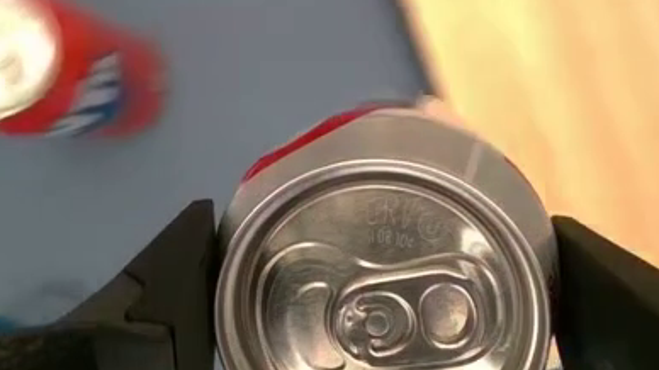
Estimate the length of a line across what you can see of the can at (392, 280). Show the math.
True size ≈ 5.1 cm
Edges: (219, 280), (552, 280)
Size in the image = 552 - 219 = 333 px
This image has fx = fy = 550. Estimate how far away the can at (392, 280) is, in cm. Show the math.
Depth = focal length × true size / size in the image = 550 × 5.1 / 333 = 8.4 cm
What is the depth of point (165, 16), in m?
0.345
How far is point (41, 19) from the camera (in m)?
0.223
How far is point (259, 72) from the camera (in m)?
0.343
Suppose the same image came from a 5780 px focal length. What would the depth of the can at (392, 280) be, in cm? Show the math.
Depth = focal length × true size / size in the image = 5780 × 5.1 / 333 = 88.5 cm
